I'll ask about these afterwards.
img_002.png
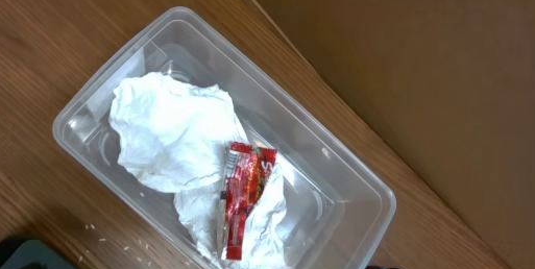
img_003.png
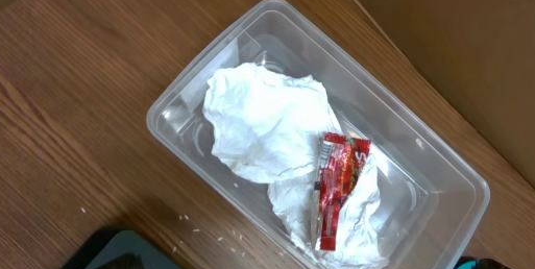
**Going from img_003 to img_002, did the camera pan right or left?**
Right

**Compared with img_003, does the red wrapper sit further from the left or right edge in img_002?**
Right

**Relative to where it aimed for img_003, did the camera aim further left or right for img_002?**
Right

